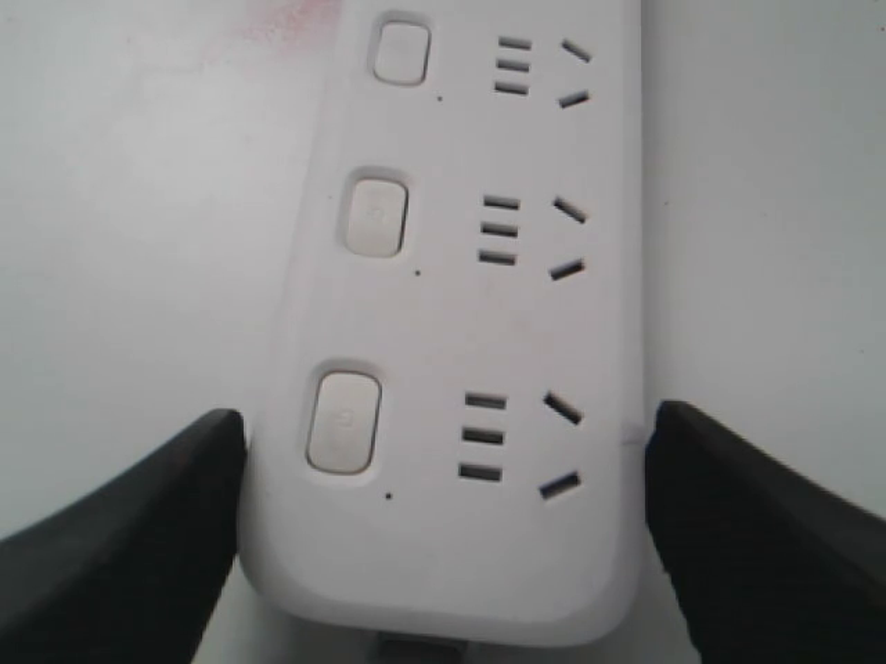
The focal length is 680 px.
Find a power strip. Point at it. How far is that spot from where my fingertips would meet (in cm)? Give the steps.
Where the fingertips would meet: pixel (450, 482), depth ~ 12.0 cm
Power strip: pixel (445, 487), depth ~ 10.7 cm
Forward = object depth - fingertip depth = 10.7 - 12.0 = -1.3 cm
Right of the fingertips ~ -0.1 cm
Down from the fingertips ~ -0.2 cm
Total distance = sqrt(forward**2 + right**2 + down**2) = sqrt((-1.3)**2 + (-0.1)**2 + (-0.2)**2) = 1.3 cm
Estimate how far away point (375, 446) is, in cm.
10.9
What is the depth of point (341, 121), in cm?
13.3
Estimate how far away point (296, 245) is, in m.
0.123
